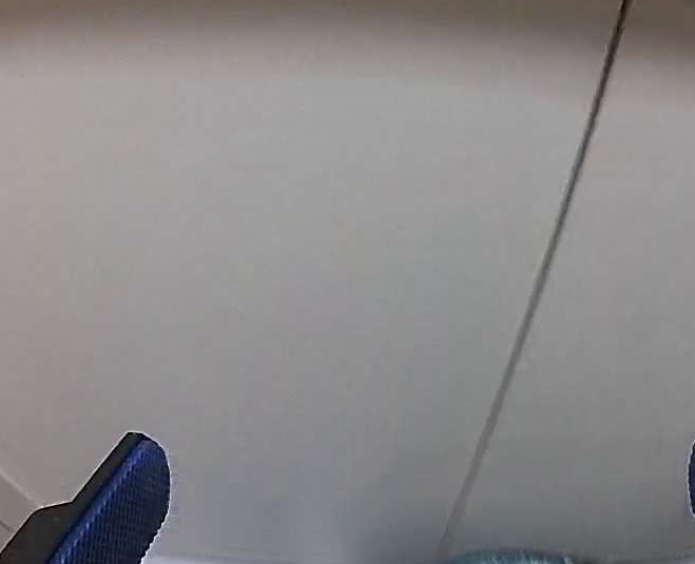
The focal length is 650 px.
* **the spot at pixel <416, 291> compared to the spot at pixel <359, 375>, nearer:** The spot at pixel <416, 291>.
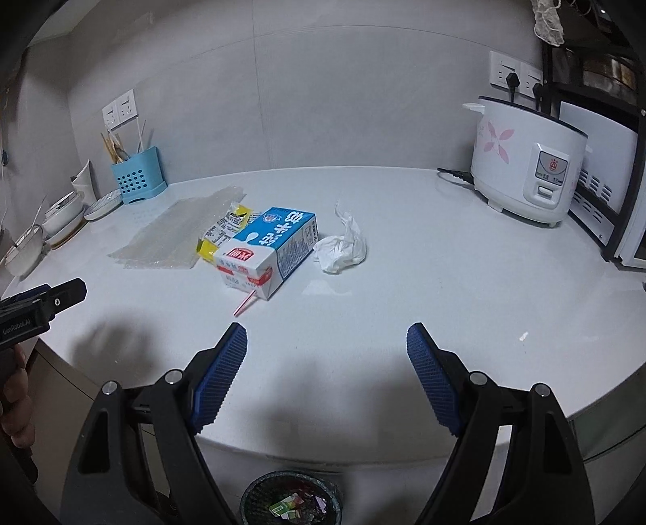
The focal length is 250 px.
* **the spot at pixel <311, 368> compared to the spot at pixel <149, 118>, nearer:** The spot at pixel <311, 368>.
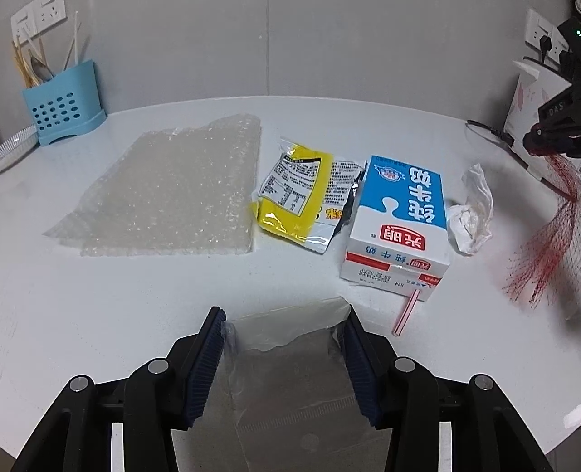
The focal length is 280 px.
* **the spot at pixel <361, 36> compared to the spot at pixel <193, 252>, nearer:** The spot at pixel <193, 252>.
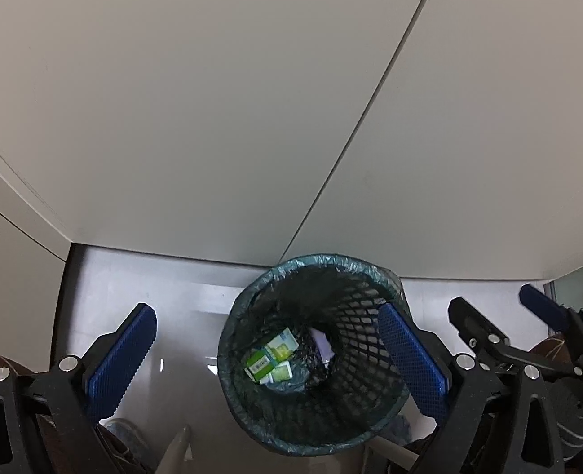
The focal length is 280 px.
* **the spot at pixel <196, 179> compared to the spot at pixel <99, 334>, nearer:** The spot at pixel <196, 179>.
